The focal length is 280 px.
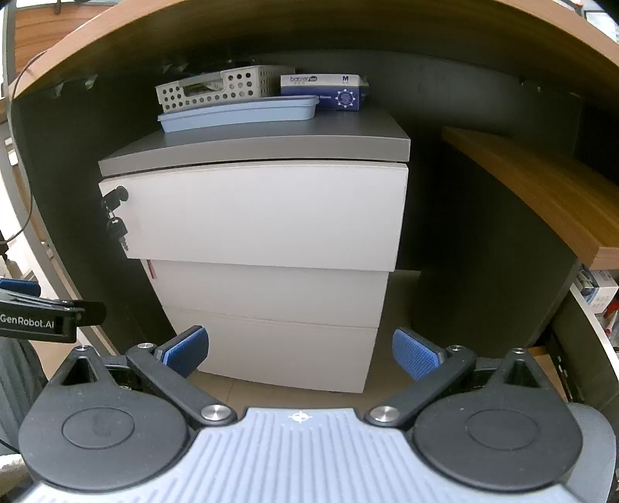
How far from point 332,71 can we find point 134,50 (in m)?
0.50

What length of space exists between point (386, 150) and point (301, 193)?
104mm

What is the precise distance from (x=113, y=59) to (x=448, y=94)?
0.73 m

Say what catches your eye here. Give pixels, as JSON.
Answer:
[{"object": "glove box", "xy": [323, 91]}]

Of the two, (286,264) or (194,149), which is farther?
(286,264)

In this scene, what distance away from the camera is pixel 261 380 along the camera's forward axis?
0.60 m

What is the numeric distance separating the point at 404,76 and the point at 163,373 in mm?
768

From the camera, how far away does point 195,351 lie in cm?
10.6

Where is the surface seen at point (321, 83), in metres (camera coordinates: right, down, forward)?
(0.029, -0.271, 0.384)

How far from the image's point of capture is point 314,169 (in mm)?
293

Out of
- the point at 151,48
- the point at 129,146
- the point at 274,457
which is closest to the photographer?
the point at 274,457

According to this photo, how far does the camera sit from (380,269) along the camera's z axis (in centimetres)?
36.1

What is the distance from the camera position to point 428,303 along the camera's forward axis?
2.135 feet

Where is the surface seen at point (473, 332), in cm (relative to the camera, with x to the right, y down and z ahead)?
(28.0, 11.7, 40.5)

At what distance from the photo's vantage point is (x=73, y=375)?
61mm

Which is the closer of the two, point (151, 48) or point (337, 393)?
point (151, 48)

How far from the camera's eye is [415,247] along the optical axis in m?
0.87

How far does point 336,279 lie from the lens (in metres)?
0.39
